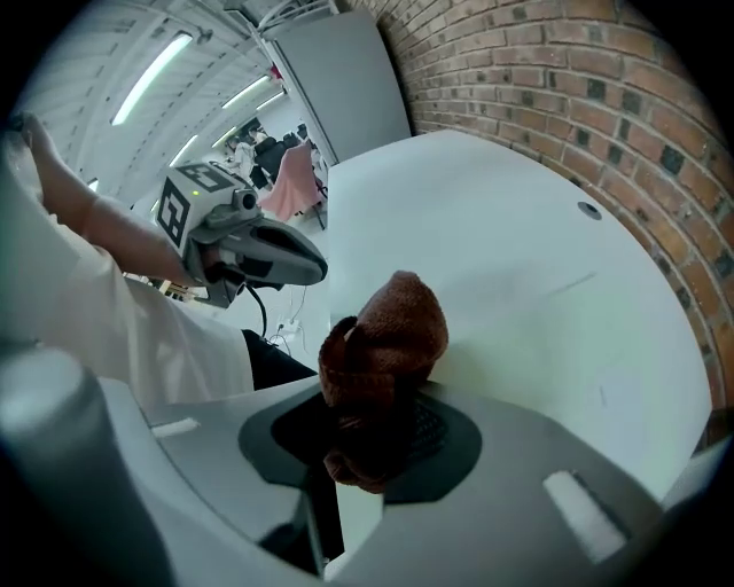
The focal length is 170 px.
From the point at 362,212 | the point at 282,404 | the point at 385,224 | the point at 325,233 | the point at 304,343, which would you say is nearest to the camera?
the point at 282,404

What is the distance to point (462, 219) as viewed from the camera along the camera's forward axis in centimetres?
26.0

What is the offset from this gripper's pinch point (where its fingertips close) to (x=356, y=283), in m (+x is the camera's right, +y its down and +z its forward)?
(-0.007, -0.061, 0.155)

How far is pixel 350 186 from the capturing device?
47.9cm

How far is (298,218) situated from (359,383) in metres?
2.535

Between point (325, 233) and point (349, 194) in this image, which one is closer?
point (349, 194)

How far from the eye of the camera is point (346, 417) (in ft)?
0.248

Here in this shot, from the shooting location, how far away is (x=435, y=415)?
0.062m

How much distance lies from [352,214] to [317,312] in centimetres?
100.6

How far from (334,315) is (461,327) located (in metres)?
0.166

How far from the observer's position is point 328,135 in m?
0.774

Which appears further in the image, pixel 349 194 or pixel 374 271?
pixel 349 194

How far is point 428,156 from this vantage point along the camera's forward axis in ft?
1.463

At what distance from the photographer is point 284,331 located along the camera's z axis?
1267 millimetres

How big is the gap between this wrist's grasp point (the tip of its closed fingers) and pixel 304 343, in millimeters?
1178

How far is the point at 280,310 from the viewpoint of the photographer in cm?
141.1

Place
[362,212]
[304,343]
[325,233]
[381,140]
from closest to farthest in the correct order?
[362,212] → [381,140] → [304,343] → [325,233]

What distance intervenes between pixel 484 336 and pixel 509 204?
0.856ft

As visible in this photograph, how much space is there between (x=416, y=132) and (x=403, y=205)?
3.310ft

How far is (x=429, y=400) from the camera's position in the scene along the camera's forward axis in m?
0.073

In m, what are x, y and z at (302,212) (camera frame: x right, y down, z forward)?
(-0.874, -1.065, 2.204)

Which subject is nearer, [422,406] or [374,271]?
[422,406]

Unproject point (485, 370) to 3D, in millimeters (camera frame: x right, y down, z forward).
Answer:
(122, 83, 144)

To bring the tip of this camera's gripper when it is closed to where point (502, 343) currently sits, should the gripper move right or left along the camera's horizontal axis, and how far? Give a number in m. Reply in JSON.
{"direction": "right", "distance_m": 0.153}

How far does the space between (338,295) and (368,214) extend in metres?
0.198

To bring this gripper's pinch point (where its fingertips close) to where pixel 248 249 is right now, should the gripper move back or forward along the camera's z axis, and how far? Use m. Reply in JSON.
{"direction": "forward", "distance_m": 0.033}

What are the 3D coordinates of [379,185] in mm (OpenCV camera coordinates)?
(37, -280, 422)
